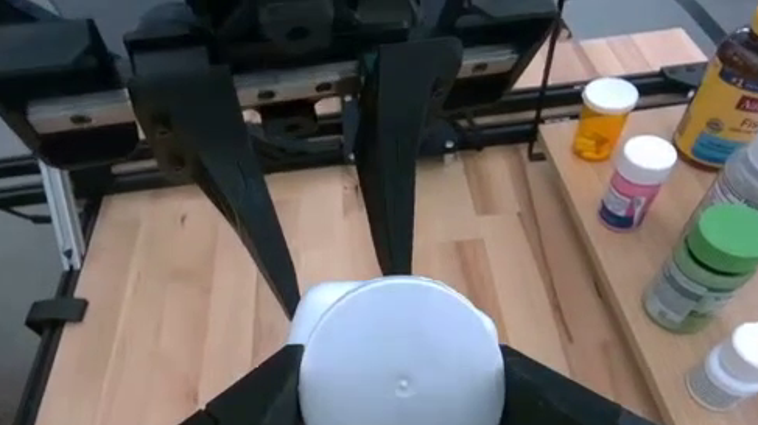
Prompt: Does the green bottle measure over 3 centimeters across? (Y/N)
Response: Y

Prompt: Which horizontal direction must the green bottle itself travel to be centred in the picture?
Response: left

